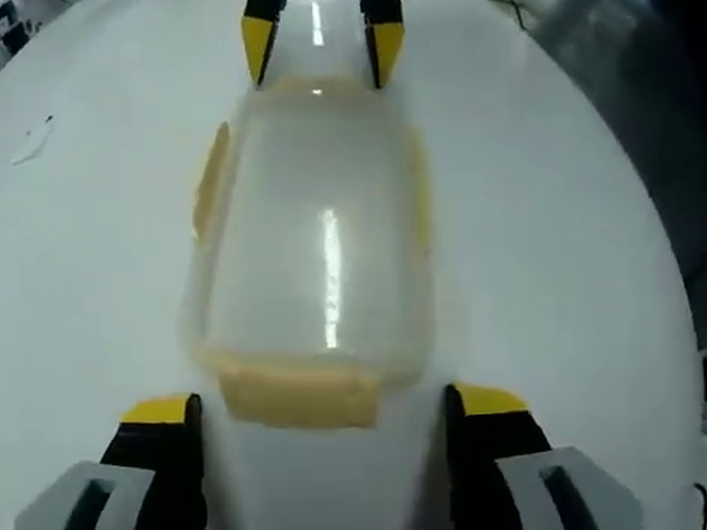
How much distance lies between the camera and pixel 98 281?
0.133m

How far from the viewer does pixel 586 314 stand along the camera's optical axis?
0.484 feet

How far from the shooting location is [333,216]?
0.522 feet

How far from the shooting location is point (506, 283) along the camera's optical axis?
152mm

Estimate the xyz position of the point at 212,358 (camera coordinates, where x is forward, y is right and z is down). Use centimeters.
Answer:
(12.6, -6.1, 4.2)

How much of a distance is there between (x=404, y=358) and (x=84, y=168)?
246 millimetres

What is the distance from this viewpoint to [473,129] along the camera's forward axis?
0.197 metres

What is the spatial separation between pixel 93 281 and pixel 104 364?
4.8cm

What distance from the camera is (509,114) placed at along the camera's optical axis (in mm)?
210

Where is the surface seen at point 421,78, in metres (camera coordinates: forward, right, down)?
(0.219, 0.057, -0.146)

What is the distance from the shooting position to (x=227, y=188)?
0.532 feet

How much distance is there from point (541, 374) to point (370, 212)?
0.123m

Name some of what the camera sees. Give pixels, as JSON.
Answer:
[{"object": "white table", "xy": [27, 292]}, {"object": "clear plastic food container", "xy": [320, 239]}, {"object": "small scrap", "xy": [35, 144]}]

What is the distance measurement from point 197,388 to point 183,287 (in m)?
0.049

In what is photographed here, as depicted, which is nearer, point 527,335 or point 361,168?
point 527,335

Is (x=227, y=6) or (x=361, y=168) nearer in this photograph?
(x=361, y=168)

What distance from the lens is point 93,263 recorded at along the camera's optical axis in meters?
0.137

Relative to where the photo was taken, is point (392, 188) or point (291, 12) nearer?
point (392, 188)
